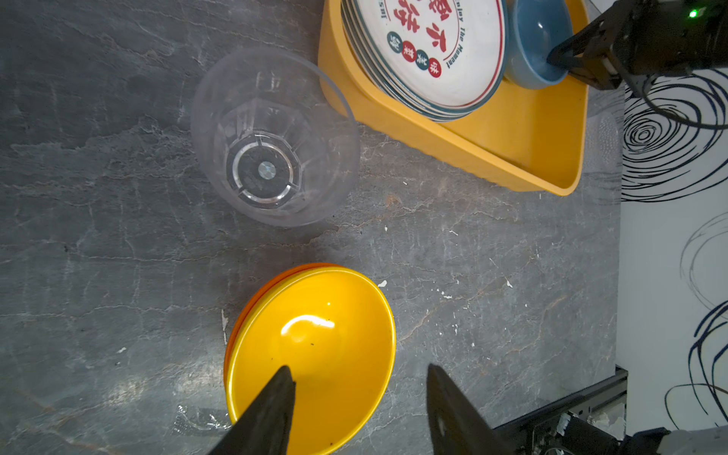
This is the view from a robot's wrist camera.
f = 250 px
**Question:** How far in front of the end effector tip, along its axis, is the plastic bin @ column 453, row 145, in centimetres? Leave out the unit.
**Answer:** 16.0

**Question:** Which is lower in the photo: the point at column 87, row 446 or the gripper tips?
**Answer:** the point at column 87, row 446

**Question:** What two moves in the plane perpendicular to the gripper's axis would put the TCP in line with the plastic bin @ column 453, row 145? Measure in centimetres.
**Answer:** right 8.1, up 5.2

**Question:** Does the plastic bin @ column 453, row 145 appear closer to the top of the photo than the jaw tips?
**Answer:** yes

